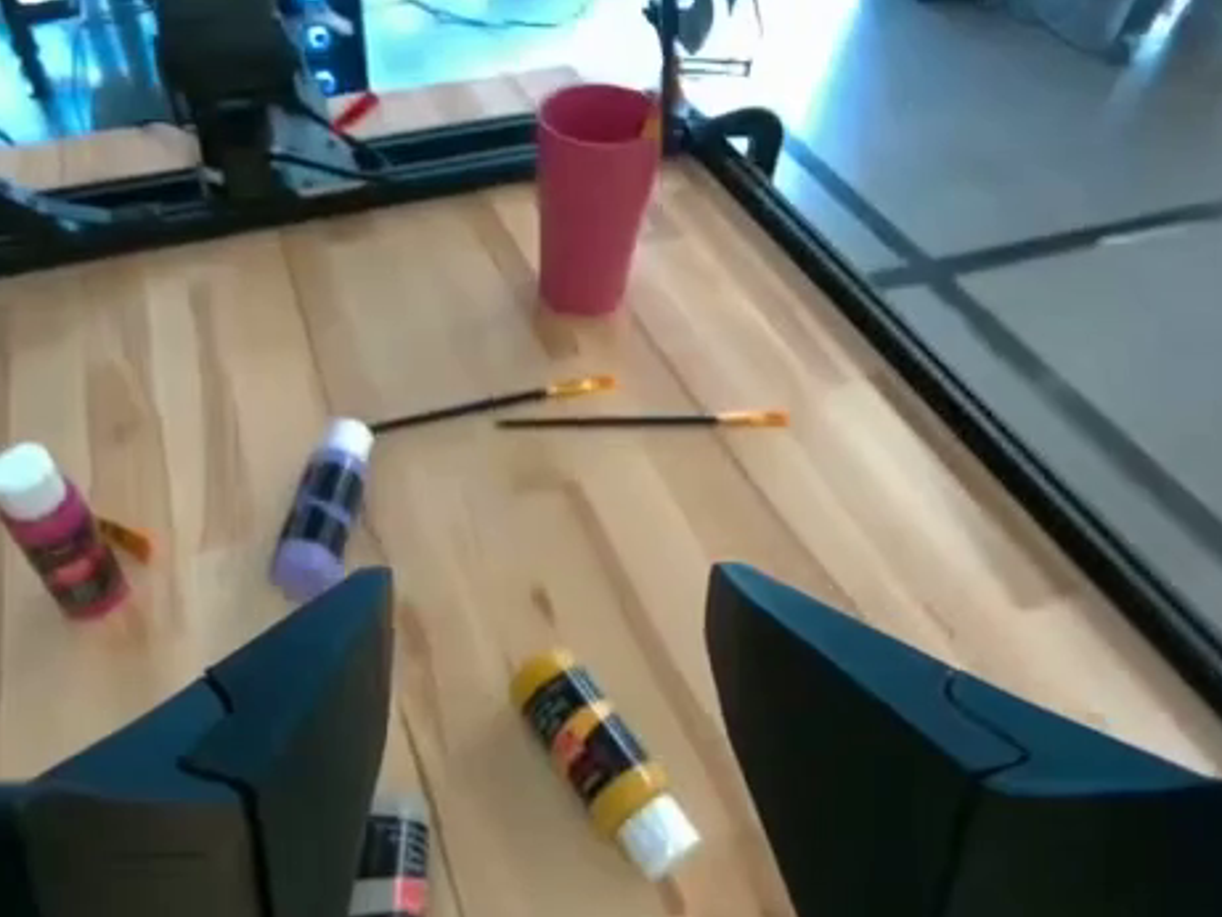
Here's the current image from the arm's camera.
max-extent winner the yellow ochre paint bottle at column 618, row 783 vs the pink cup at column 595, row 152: The pink cup.
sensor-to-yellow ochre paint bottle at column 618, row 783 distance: 34.5 cm.
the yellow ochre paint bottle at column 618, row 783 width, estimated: 3.1 cm.
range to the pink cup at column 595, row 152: 48.4 cm.
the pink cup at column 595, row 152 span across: 6.6 cm.
